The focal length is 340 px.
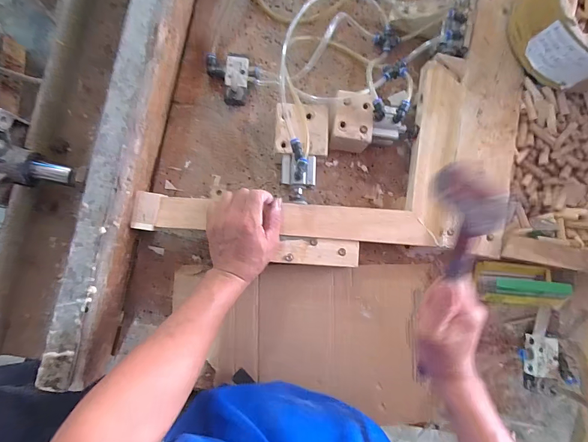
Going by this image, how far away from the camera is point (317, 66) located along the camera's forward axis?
0.607 meters

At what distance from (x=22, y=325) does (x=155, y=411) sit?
384mm

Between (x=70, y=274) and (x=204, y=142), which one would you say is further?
(x=204, y=142)

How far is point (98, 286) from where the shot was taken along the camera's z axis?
1.556 feet

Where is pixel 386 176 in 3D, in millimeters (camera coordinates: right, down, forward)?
(163, -78, 608)

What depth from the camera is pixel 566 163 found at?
1.900 ft

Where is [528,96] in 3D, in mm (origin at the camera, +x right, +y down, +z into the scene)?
(393, -209, 578)

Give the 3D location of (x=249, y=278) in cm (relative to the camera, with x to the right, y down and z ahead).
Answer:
(-6.2, 8.2, 48.8)

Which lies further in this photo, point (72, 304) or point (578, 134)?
point (578, 134)

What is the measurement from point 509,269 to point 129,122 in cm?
66.4

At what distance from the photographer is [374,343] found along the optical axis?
581 mm

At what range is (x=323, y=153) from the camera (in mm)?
535

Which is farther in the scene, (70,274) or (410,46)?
(410,46)

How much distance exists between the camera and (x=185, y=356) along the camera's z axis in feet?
1.267

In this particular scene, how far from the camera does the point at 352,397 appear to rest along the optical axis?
0.574 meters

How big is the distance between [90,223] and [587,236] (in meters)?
0.796

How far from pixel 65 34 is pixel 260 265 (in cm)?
48.4

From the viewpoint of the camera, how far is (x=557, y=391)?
0.557 metres

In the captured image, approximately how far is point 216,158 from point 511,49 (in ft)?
1.741

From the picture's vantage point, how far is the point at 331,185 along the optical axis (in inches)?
23.65

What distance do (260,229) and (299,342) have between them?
21.7 centimetres
